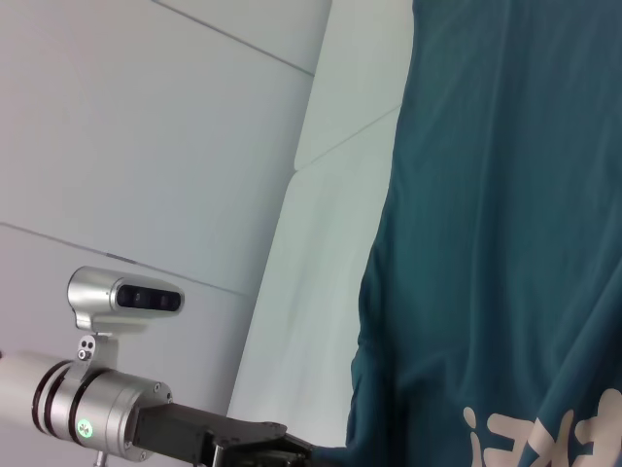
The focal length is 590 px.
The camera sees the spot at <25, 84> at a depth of 87.1 centimetres.
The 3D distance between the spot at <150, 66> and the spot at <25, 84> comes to 18.2 centimetres.
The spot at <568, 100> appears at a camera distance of 41.0 centimetres.
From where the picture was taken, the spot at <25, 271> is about 86.1 centimetres away.
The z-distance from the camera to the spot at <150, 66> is 94.1 centimetres.
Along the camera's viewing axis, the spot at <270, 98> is 101.5 centimetres out.
